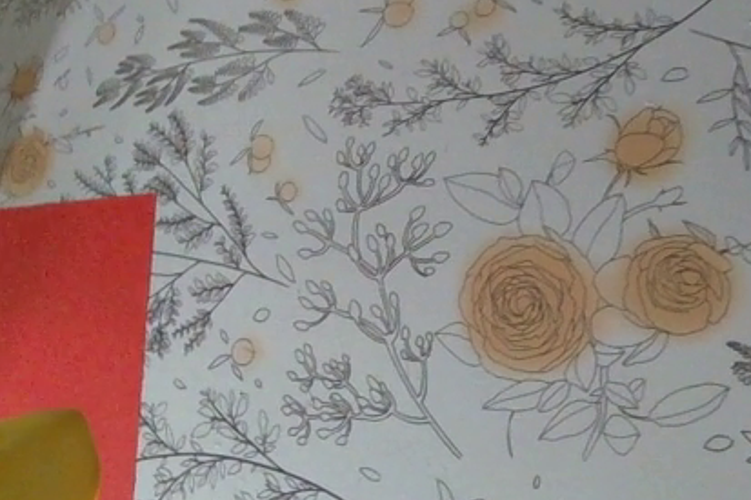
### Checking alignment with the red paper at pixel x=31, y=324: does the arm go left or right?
Left.

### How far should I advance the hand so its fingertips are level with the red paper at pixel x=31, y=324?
0.156 meters.

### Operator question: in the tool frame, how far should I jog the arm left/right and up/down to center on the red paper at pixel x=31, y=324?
Left by 0.154 meters; down by 0.099 meters.

